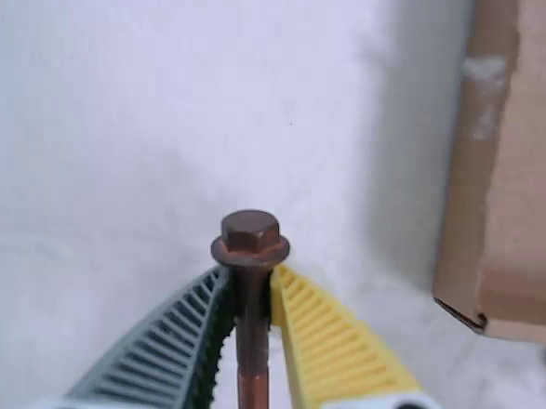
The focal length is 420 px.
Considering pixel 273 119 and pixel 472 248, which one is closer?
pixel 472 248

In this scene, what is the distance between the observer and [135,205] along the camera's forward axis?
171 millimetres

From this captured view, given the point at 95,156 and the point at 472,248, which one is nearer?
the point at 472,248

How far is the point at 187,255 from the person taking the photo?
17.0 cm

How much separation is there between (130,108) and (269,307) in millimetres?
104

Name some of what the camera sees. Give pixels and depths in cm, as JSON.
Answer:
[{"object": "copper bolt", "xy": [250, 239], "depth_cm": 11.0}]

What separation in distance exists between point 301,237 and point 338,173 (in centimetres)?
3.0

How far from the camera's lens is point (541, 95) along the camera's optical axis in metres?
0.17

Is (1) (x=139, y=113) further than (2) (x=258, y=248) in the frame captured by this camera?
Yes

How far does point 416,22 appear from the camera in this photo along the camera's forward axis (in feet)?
0.57

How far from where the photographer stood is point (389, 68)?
0.17 meters

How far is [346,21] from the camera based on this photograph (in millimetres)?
173

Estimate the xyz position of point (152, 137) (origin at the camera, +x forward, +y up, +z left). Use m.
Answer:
(0.171, 0.028, 0.050)

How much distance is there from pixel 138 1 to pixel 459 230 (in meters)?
0.15

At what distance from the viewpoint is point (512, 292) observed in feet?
0.56

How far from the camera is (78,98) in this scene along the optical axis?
17.1 centimetres

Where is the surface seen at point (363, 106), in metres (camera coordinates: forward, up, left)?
(0.172, 0.040, -0.037)

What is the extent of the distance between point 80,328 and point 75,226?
0.135 feet
